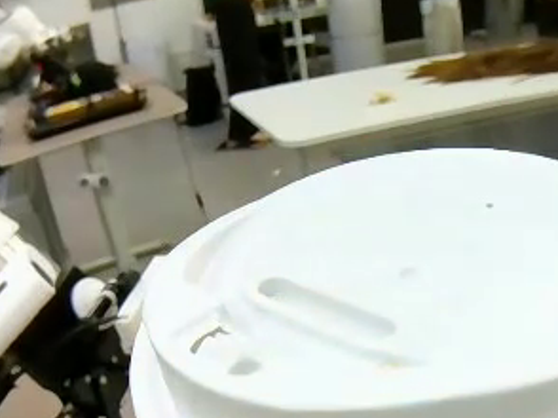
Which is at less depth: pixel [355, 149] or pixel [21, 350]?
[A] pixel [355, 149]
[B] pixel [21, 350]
B
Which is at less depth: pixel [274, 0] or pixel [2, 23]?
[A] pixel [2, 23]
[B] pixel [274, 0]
A
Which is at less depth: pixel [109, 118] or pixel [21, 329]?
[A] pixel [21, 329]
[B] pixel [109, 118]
A
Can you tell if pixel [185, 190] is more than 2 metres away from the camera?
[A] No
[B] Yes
B
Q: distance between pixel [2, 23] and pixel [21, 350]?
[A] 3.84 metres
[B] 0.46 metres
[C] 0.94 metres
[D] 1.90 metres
D
